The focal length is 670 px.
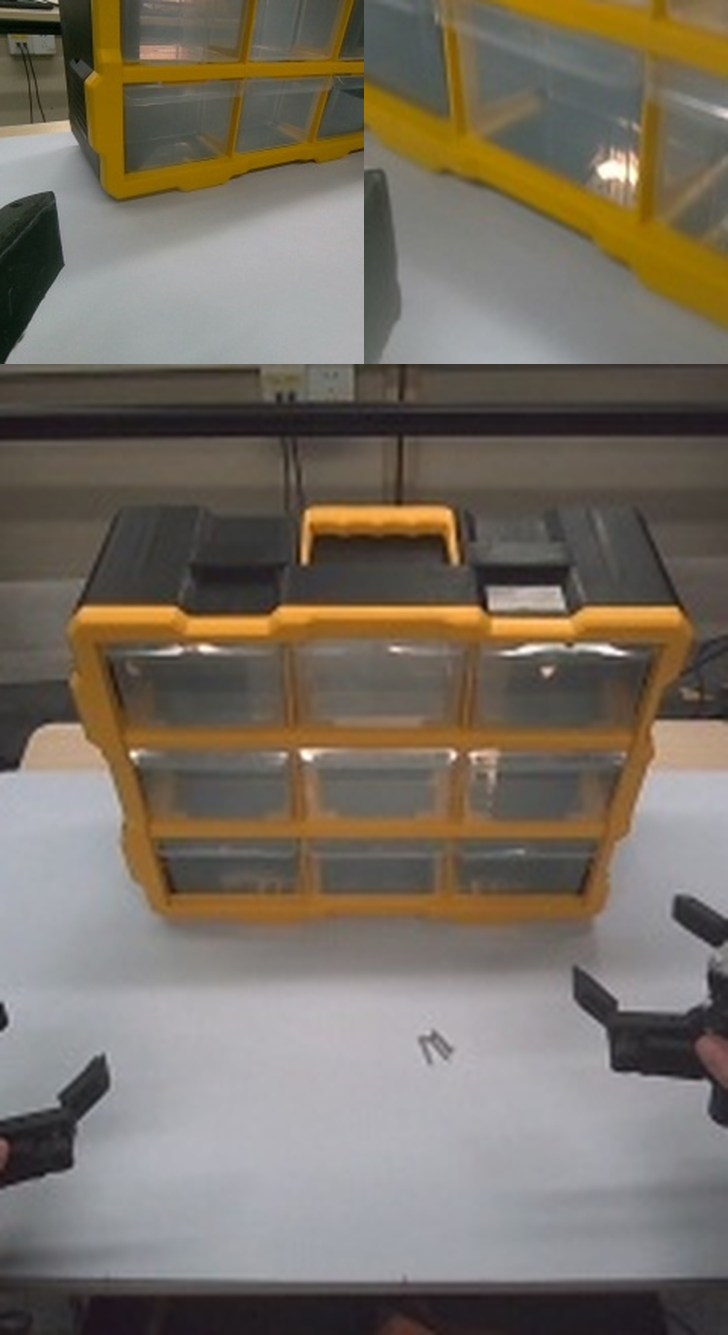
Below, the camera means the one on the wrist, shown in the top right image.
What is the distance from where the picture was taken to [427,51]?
0.364 meters

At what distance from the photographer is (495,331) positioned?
0.286 meters

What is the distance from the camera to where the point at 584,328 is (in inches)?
11.16

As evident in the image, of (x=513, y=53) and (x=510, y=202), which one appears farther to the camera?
(x=510, y=202)

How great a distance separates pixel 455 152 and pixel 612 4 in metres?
0.138

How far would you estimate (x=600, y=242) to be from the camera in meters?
0.315

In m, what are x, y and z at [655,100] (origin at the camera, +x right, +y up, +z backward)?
(0.042, 0.031, -0.254)

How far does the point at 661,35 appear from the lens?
0.243 m

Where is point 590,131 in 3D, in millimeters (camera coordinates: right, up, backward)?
(21, 23, -304)

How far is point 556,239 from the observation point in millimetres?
333

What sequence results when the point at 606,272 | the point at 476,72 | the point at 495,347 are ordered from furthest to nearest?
the point at 476,72 → the point at 606,272 → the point at 495,347

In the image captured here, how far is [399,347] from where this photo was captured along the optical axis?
282 millimetres

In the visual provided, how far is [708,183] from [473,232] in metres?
0.126

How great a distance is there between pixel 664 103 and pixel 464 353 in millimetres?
126

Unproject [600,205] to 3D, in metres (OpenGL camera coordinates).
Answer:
(0.026, -0.011, -0.315)

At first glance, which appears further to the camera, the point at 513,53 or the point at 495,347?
the point at 513,53

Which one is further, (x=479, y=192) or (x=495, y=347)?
(x=479, y=192)

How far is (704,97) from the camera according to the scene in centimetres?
23.9

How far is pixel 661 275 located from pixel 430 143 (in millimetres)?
154

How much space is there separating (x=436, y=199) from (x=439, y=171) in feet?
0.077

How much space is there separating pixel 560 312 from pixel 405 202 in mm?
116

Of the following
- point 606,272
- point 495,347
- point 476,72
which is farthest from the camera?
point 476,72

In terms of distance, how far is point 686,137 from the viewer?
0.264m
